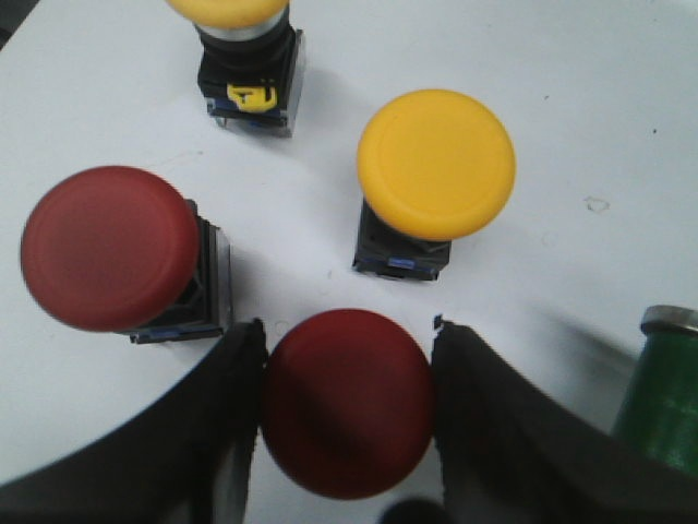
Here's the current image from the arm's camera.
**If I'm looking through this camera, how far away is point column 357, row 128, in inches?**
8.3 inches.

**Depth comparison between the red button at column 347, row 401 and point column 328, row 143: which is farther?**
Point column 328, row 143 is further.

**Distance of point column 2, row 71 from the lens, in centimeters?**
Depth: 20.9 centimeters.

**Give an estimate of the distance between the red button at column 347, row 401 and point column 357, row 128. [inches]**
~4.9 inches

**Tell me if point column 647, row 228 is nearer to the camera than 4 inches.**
no

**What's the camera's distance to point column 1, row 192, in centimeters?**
I'd say 19.8 centimeters.

